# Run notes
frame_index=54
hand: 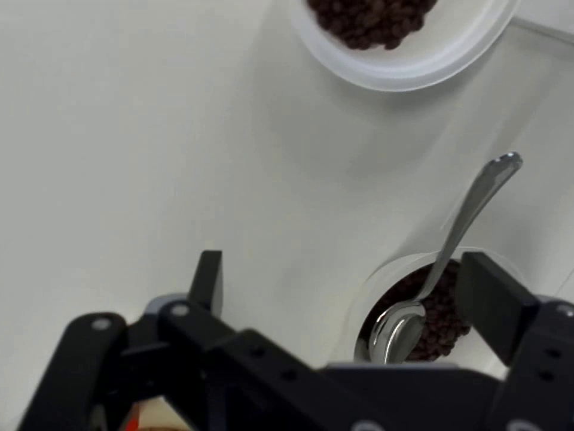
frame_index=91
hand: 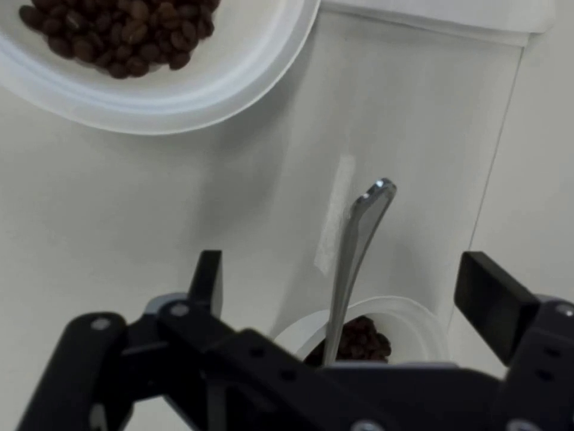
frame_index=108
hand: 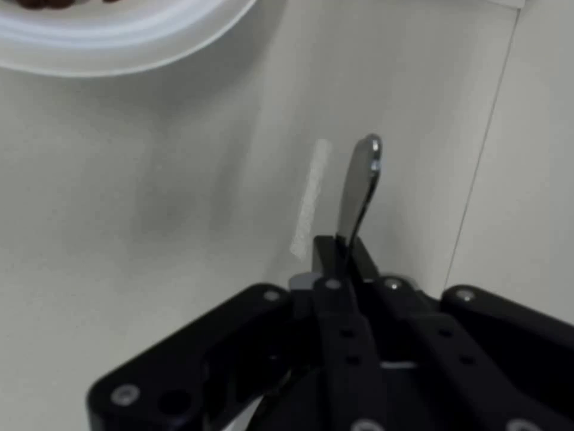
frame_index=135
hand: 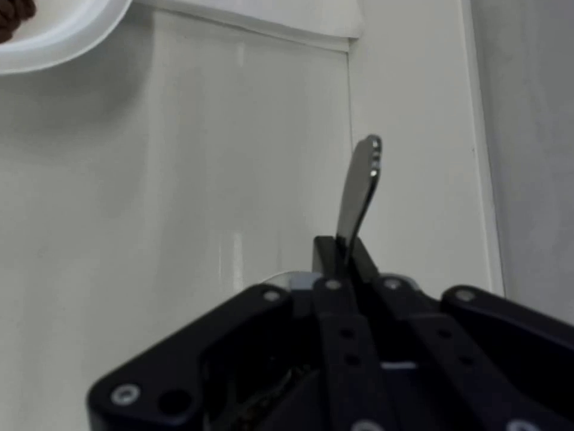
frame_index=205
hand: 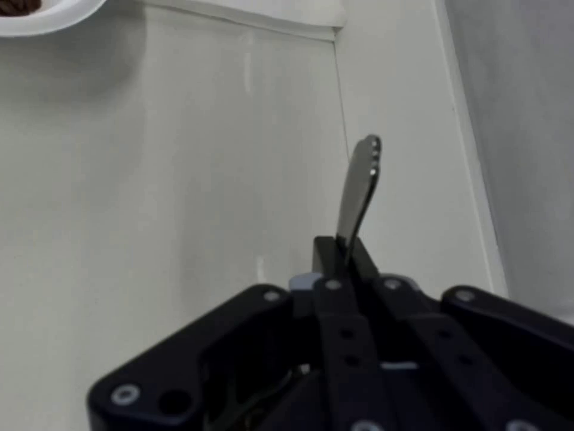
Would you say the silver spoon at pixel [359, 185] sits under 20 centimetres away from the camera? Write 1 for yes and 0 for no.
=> 1
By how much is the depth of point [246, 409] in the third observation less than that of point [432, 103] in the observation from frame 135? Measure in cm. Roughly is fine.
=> 23 centimetres.
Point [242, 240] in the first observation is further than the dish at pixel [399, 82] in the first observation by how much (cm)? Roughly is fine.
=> 6 centimetres.
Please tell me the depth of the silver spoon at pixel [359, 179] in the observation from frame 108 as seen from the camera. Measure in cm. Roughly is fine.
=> 15 centimetres.
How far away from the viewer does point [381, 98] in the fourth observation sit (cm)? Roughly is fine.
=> 38 centimetres.
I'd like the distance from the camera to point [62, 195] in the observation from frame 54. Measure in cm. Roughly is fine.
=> 27 centimetres.
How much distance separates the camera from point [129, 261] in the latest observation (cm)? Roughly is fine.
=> 23 centimetres.
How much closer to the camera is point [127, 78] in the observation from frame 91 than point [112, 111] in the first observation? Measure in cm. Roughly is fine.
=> 8 centimetres.
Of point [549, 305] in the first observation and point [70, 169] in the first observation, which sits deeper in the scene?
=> Point [70, 169] in the first observation.
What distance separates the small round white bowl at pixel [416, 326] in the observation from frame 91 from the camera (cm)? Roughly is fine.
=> 27 centimetres.
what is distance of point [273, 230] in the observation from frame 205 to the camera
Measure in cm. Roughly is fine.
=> 31 centimetres.
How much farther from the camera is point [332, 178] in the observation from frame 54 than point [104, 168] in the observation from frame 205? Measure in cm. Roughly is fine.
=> 9 centimetres.
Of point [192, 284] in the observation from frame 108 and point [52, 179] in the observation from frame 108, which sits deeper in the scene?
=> Point [192, 284] in the observation from frame 108.
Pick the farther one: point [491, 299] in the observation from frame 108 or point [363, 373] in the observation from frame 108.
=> Point [491, 299] in the observation from frame 108.
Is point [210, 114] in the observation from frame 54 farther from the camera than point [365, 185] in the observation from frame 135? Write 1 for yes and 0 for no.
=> 1
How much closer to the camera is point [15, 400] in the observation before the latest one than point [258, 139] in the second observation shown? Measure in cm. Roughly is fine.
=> 7 centimetres.
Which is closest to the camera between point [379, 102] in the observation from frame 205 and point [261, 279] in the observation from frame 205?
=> Point [261, 279] in the observation from frame 205.
